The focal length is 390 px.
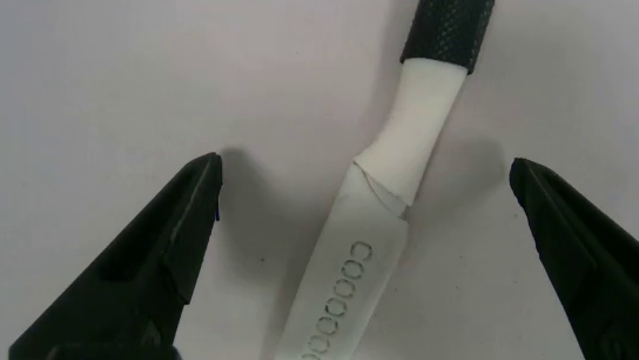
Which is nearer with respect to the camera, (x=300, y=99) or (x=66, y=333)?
(x=66, y=333)

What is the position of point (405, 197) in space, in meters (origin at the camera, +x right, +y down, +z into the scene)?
(0.028, 0.006, 0.124)

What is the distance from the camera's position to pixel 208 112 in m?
0.132

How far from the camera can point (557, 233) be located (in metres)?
0.093

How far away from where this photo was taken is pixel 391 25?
0.127m

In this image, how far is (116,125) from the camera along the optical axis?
13.3 centimetres

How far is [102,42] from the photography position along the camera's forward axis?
131mm

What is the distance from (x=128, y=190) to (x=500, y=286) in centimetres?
13.5

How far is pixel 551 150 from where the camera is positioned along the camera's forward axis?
0.423ft

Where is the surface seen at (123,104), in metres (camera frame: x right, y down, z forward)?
(-0.066, -0.026, 0.133)

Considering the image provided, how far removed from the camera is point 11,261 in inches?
5.50

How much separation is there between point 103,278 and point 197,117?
67 mm

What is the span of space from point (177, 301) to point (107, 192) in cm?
6.3

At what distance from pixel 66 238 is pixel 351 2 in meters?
0.127

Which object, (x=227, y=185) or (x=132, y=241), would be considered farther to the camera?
(x=227, y=185)

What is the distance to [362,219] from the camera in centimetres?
12.7

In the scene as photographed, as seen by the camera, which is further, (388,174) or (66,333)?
(388,174)
